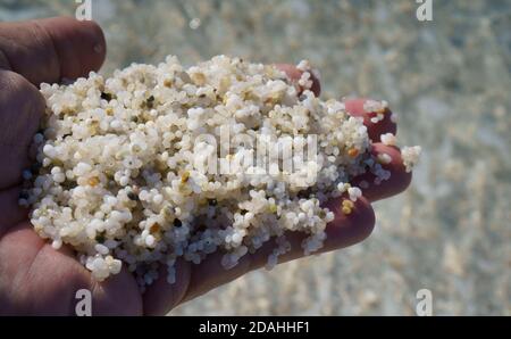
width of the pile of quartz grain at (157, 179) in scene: 7.1 cm
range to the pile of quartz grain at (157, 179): 32.7 cm
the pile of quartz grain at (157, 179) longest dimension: 13.5 cm
